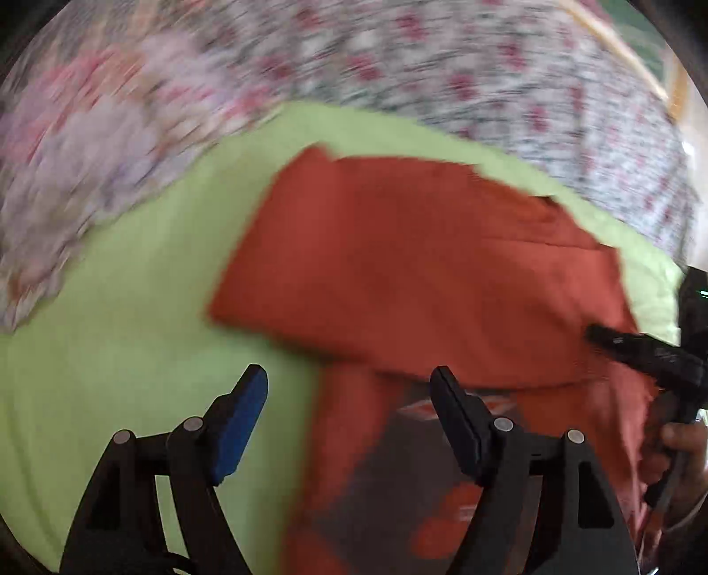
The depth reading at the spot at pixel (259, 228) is 19.2 centimeters.
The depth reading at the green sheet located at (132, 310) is 15.5 centimeters.
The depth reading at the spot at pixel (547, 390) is 16.7 centimeters.
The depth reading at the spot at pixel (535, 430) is 14.6 centimeters.
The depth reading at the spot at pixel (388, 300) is 18.5 centimeters.
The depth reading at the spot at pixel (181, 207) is 21.9 centimeters.
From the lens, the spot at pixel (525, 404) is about 15.8 centimeters away.
